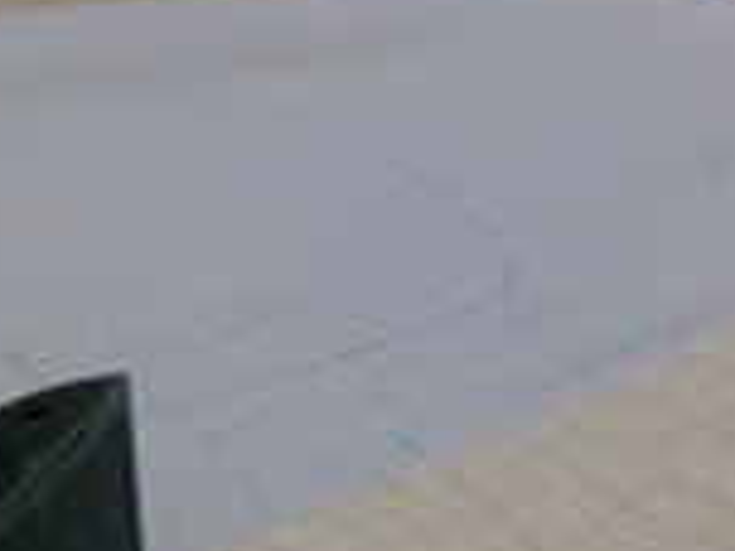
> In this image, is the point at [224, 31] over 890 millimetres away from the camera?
No
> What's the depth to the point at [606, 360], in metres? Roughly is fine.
The depth is 0.27 metres.
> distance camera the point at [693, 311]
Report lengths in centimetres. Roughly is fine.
30 centimetres, roughly.
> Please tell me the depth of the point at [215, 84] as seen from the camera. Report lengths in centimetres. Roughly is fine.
About 38 centimetres.
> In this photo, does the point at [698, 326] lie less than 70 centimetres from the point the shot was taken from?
Yes
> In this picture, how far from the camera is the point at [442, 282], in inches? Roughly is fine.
Depth: 12 inches.
